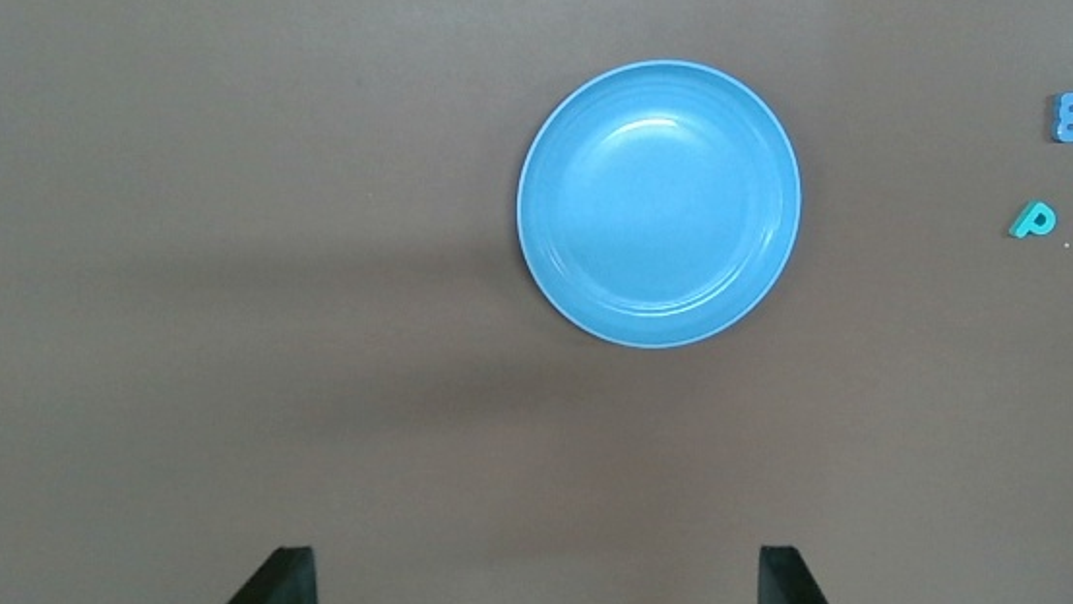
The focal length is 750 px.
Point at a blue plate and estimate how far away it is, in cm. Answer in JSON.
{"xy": [661, 179], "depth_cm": 52.7}
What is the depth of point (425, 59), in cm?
48.9
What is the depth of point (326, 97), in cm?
48.6
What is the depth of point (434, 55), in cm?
49.0
